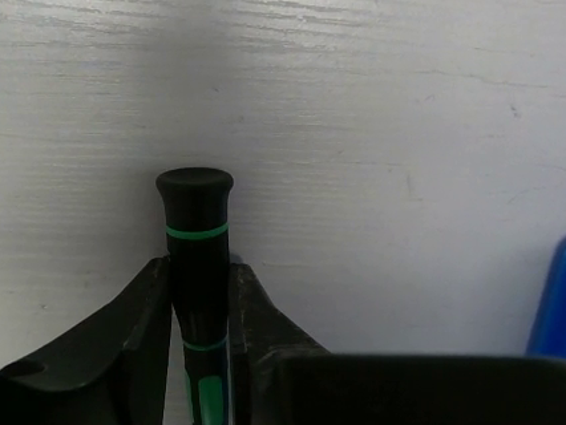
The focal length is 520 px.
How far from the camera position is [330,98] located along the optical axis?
0.139m

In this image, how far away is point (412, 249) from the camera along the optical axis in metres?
0.159

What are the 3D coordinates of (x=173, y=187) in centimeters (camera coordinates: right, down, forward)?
(-2.7, -0.6, 12.6)

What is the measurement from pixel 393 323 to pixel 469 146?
58mm

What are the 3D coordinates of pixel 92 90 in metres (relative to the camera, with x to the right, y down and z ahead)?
(-0.048, -0.031, 0.127)

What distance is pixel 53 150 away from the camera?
0.429 ft

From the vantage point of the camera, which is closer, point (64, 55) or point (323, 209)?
point (64, 55)

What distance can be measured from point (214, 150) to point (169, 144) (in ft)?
0.040

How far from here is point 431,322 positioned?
169mm

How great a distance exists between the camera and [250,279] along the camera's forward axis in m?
0.125

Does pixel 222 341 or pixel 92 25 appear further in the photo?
pixel 222 341

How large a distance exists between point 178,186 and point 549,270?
0.386 ft

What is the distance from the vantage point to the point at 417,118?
145 millimetres

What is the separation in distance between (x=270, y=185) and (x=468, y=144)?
0.056 metres

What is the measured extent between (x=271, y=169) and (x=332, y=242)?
0.029m

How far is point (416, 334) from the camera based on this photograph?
0.170 metres

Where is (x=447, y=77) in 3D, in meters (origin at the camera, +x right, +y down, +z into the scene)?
(0.043, -0.035, 0.143)

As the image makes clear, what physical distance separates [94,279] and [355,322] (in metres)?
0.080

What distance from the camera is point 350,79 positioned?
138 mm

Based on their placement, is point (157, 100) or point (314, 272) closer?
point (157, 100)

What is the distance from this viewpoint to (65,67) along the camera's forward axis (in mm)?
124
